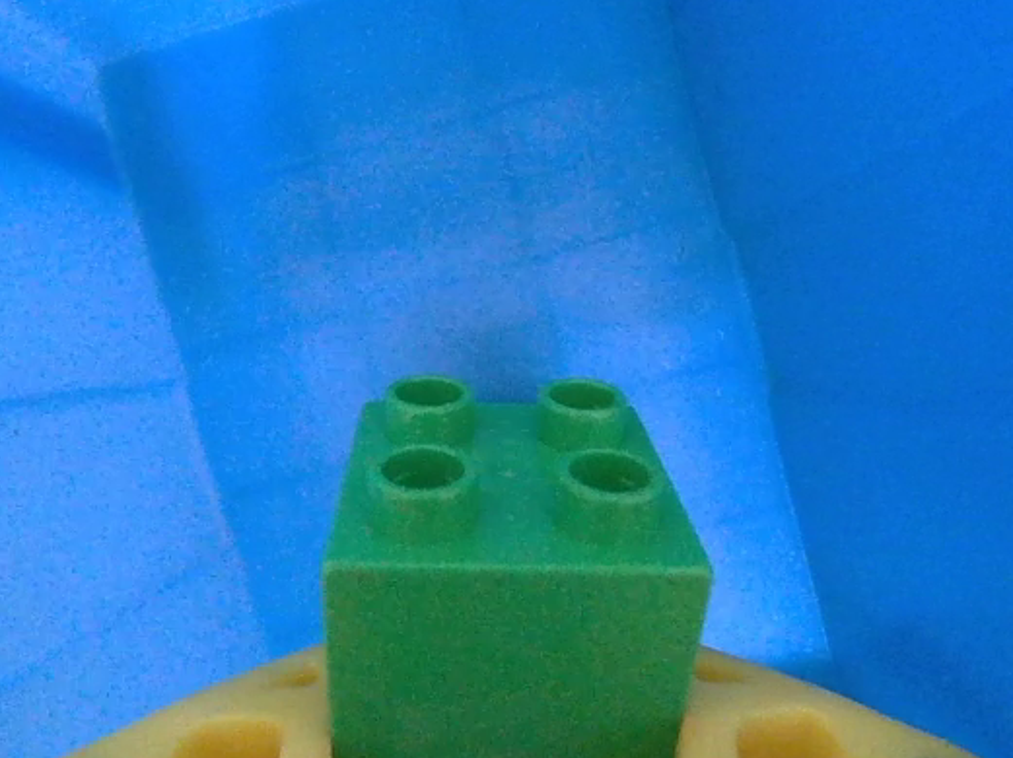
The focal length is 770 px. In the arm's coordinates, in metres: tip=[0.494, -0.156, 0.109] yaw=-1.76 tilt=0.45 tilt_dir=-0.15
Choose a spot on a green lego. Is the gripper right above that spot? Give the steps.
Green lego: at (510, 582)
Spot straight below the gripper: (500, 685)
Gap right in the image ≈ 0.001 m
Gap up in the image ≈ 0.021 m
Image right, in the arm's axes = (cos(yaw), sin(yaw)) = (cos(-1.76), sin(-1.76)) = (-0.188, -0.982)
Image up, in the arm's axes = (-sin(yaw), cos(yaw)) = (0.982, -0.188)
Move = gap right * image right + gap up * image up = 0.001 * (-0.188, -0.982) + 0.021 * (0.982, -0.188) = (0.020, -0.005) m
New position = tip + move = (0.494, -0.156) + (0.020, -0.005) = (0.514, -0.161) m
Distance to move = sqrt(0.020^2 + (-0.005)^2) = 0.021 m
Lined up (within 0.02 m)? 0.021 >= 0.02, so no
